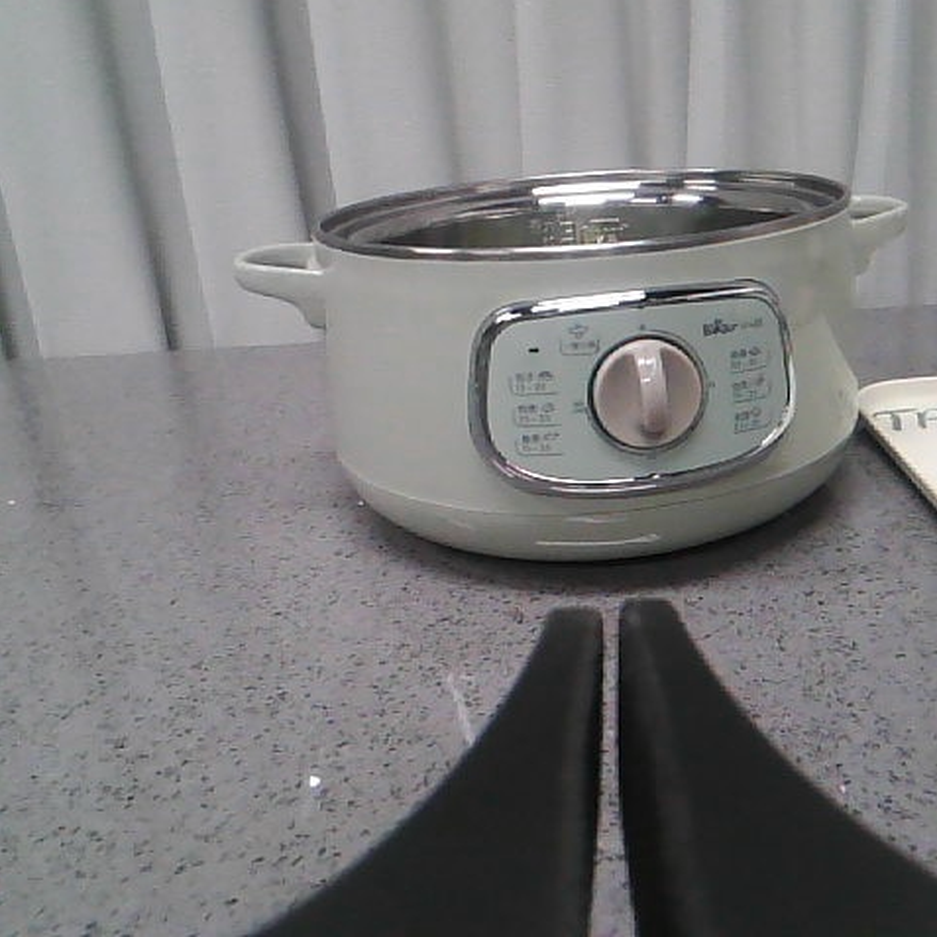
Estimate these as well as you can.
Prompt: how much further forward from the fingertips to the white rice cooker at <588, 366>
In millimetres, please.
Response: It's 222 mm.

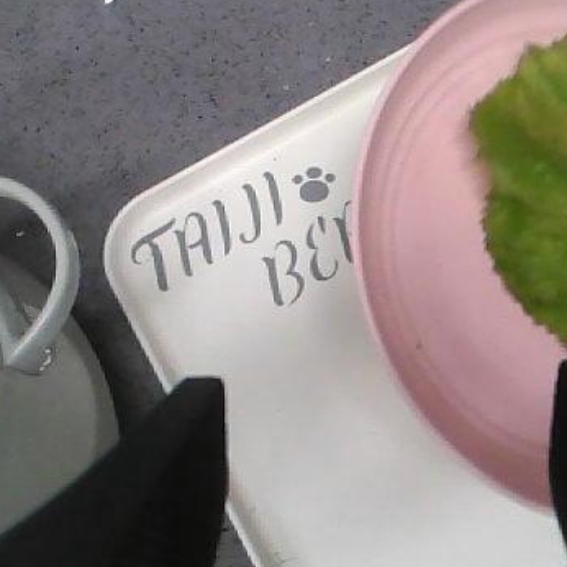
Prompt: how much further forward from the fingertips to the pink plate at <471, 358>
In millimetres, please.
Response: It's 156 mm.

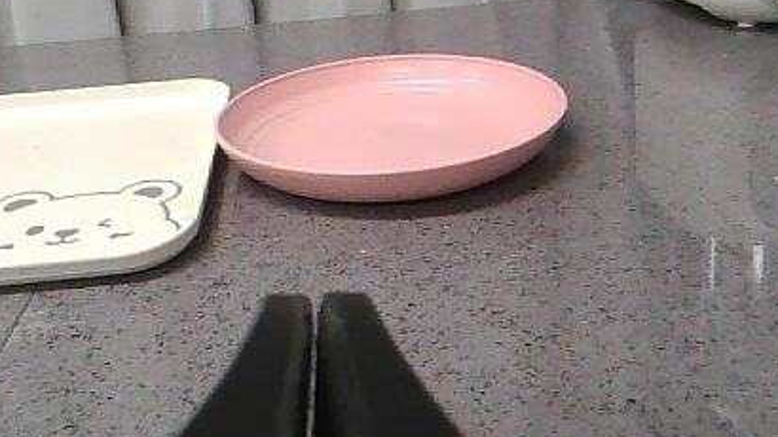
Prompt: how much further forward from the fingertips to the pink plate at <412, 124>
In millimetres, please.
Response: It's 426 mm.

